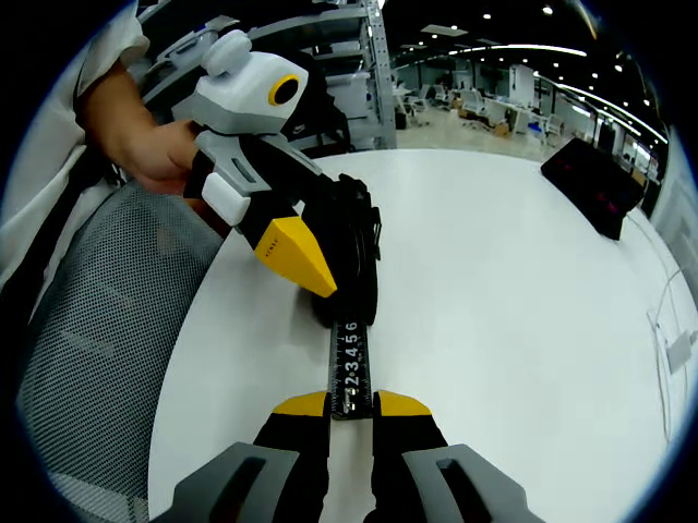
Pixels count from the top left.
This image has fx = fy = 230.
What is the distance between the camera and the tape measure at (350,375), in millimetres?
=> Around 126 mm.
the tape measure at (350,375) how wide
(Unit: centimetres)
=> About 2.3 cm.
